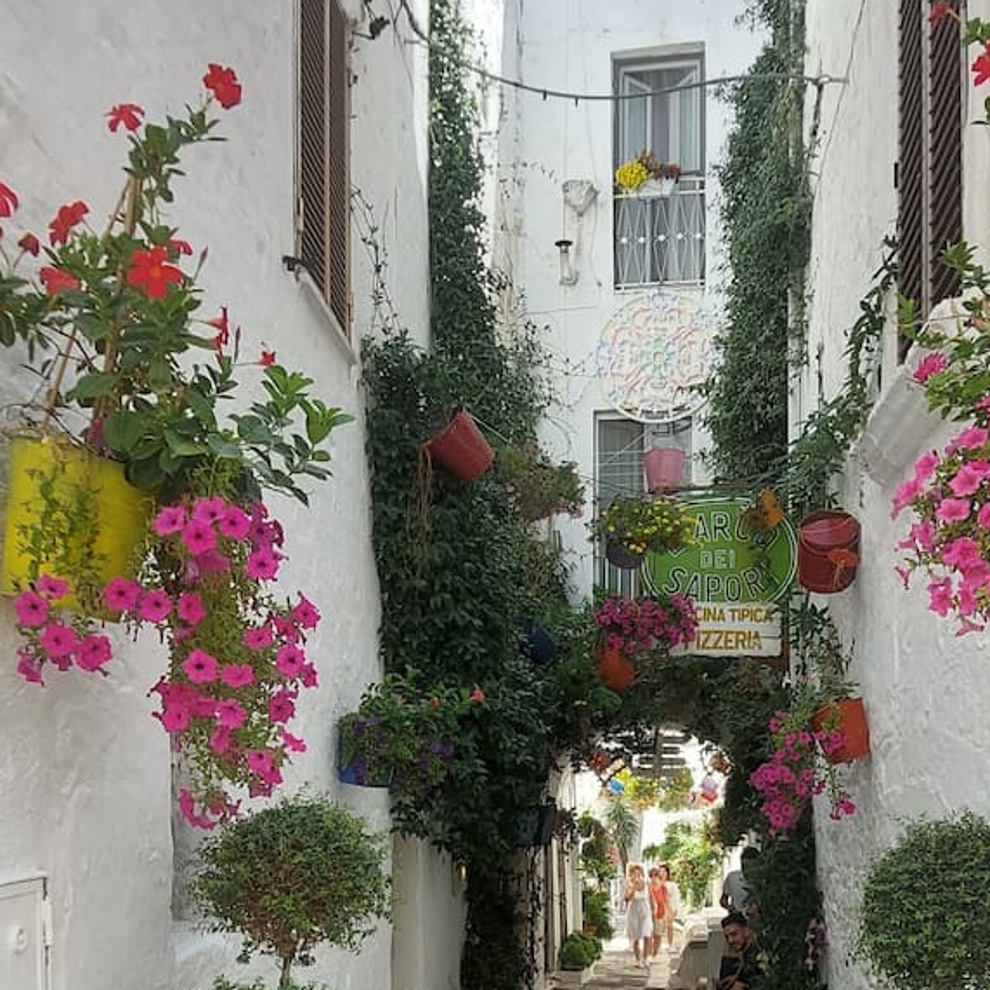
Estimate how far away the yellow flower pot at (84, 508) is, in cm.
237.9
